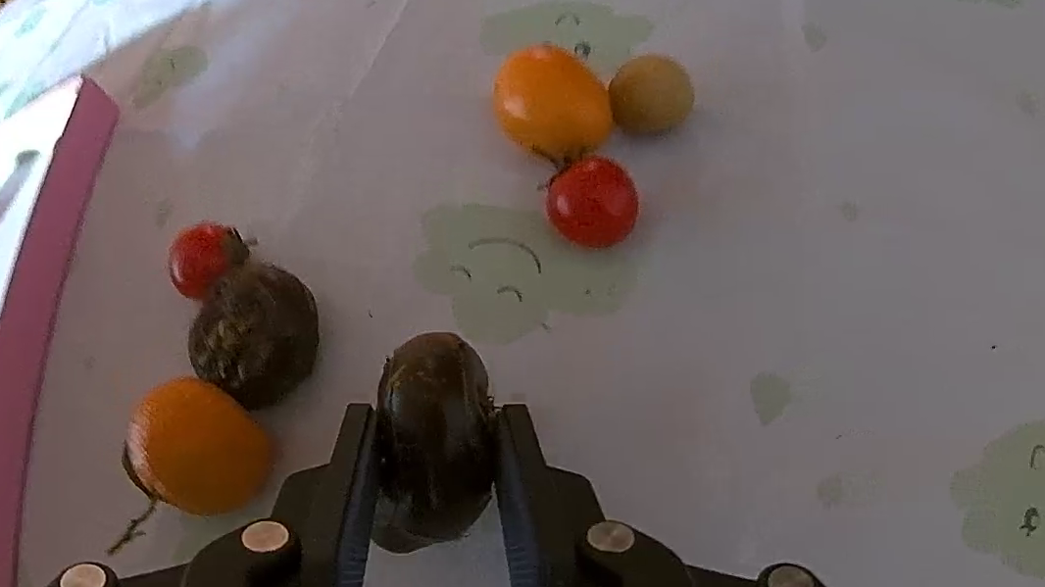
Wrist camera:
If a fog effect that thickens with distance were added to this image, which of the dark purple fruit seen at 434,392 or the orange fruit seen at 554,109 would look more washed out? the orange fruit
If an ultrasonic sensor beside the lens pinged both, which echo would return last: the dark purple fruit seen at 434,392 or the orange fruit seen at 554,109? the orange fruit
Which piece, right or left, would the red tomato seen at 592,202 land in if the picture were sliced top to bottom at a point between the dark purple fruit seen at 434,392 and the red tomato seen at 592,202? right
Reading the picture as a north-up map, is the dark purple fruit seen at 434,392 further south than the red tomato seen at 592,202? yes
